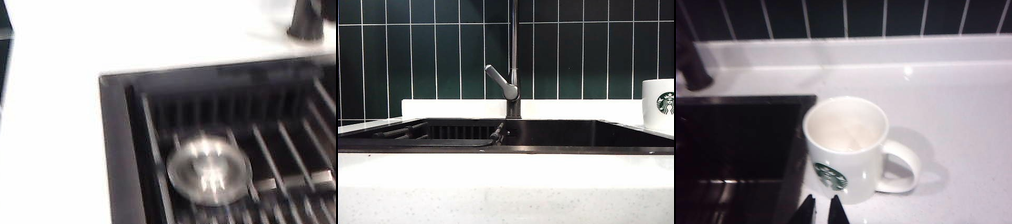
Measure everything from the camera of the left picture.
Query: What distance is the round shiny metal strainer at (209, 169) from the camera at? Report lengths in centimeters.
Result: 41.4 cm
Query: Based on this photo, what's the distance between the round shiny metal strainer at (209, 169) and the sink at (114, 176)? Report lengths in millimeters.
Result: 112 mm
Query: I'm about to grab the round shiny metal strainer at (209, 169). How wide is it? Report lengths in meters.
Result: 0.087 m
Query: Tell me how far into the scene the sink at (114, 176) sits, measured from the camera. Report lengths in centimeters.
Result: 32.9 cm
